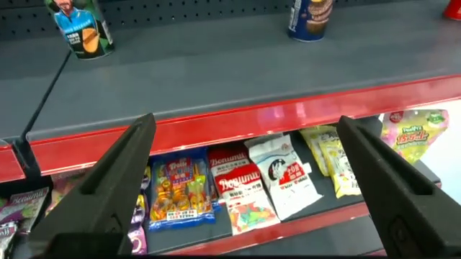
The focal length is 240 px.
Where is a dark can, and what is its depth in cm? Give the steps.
Pixel: (75, 14)
Opposite edges: (62, 33), (101, 16)
Span in pixels = √((101 − 62)² + (33 − 16)²) = 43 px
Real span ≈ 6.5 cm
Distance from the camera = focal length × real span / span in pixels = 240 × 6.5 / 43 = 36.3 cm
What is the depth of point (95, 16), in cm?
35.5
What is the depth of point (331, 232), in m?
0.941
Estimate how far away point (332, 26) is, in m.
0.451
